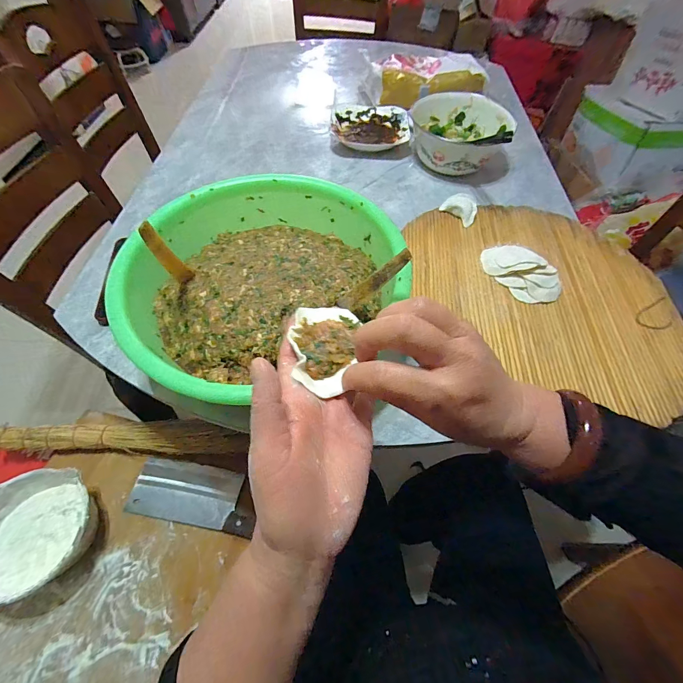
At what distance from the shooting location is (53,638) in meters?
0.474

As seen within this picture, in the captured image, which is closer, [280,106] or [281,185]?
[281,185]

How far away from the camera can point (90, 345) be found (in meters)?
0.454

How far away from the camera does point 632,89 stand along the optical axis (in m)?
1.151

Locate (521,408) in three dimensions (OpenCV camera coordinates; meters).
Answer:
(0.123, 0.045, 0.224)

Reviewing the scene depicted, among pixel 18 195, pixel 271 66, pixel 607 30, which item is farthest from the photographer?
pixel 607 30

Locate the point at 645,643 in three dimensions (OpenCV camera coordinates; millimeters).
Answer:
(530, 526, 573)

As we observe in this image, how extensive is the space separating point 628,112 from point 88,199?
1672 millimetres

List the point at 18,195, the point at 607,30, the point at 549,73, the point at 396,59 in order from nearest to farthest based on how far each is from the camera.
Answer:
the point at 18,195 → the point at 396,59 → the point at 607,30 → the point at 549,73

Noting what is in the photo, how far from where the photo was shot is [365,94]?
0.855 m

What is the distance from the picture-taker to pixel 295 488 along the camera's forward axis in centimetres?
18.4

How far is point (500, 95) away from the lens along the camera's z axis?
87.3 centimetres

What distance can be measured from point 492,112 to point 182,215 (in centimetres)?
64.6

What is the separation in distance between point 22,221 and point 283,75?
2.504 ft

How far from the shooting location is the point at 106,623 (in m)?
0.486

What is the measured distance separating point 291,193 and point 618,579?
0.897 meters

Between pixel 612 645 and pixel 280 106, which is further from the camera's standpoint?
pixel 280 106

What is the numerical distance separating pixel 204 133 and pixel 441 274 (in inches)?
24.96

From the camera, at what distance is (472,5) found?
4.883ft

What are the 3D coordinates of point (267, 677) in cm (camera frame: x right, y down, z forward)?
(-4.2, 19.1, 18.7)

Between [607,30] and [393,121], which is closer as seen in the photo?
[393,121]

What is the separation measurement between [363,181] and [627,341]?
1.725 feet

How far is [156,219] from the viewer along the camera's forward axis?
0.411m
